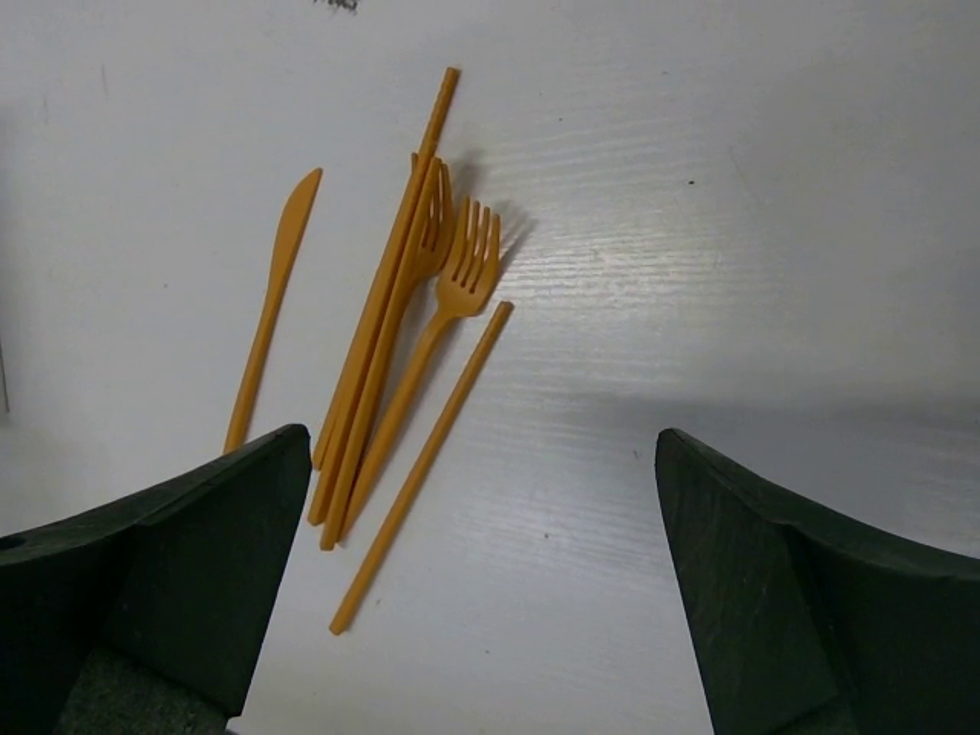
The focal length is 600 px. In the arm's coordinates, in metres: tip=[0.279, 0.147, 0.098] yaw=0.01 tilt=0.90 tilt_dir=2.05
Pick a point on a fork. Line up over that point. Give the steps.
Fork: pixel (470, 271)
Where the gripper would land: (599, 396)
Offset right in the image ≈ -0.053 m
Offset up in the image ≈ 0.047 m
Image right, in the arm's axes = (cos(yaw), sin(yaw)) = (cos(0.01), sin(0.01)) = (1.000, 0.010)
Image up, in the arm's axes = (-sin(yaw), cos(yaw)) = (-0.010, 1.000)
Move = offset right * image right + offset up * image up = -0.053 * (1.000, 0.010) + 0.047 * (-0.010, 1.000) = (-0.053, 0.046) m
New position = tip + move = (0.279, 0.147) + (-0.053, 0.046) = (0.226, 0.193) m
Length of the move = sqrt((-0.053)^2 + 0.046^2) = 0.070 m
Already lined up (within 0.02 m)? 0.070 >= 0.02, so no
